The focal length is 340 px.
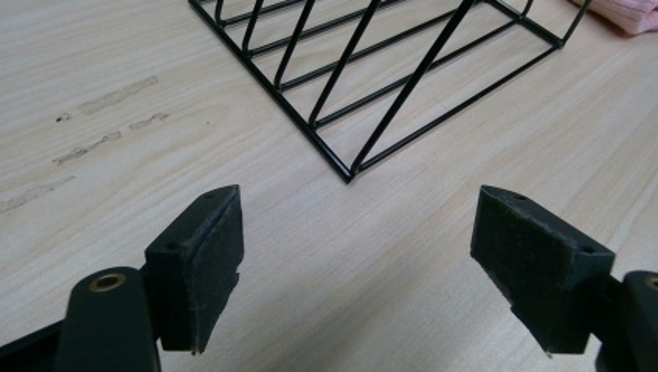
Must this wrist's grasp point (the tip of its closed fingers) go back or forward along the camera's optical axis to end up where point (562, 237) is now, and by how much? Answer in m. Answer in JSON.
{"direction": "back", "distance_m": 0.044}

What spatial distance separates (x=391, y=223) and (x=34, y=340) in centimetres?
12.4

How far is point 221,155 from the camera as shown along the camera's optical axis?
161mm

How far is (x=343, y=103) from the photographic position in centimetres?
18.7

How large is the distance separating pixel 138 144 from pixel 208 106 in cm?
3.9

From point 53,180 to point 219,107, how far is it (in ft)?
0.262

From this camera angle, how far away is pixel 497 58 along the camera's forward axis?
0.219m

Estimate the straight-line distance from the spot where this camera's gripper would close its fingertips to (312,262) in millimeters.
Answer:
39

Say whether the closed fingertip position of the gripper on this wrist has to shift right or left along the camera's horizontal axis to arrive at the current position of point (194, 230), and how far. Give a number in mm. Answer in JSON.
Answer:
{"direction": "left", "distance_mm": 38}

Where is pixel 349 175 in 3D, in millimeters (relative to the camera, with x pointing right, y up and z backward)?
(10, 5, -160)

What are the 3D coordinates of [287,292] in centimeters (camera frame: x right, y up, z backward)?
(-1.6, -4.2, -13.3)

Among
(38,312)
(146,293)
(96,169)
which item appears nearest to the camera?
(146,293)

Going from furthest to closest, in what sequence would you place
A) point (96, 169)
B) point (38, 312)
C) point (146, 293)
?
1. point (96, 169)
2. point (38, 312)
3. point (146, 293)

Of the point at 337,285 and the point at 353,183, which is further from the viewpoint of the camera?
the point at 353,183

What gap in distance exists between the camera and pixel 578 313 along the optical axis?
69 millimetres

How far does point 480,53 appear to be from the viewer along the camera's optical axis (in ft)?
0.722

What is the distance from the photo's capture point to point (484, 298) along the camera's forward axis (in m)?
0.139

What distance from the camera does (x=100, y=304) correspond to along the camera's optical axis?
0.188 feet

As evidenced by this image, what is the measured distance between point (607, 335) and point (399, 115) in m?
0.140

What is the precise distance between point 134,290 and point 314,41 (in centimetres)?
18.8

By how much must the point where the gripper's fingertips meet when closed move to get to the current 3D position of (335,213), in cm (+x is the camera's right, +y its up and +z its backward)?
(-0.7, -0.5, -3.9)

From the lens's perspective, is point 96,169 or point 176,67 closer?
point 96,169

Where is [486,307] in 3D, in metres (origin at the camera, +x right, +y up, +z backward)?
(0.064, -0.050, -0.137)

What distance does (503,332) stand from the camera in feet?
0.436

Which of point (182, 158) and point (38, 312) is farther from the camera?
point (182, 158)

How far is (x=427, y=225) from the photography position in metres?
0.153

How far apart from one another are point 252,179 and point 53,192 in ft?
0.275
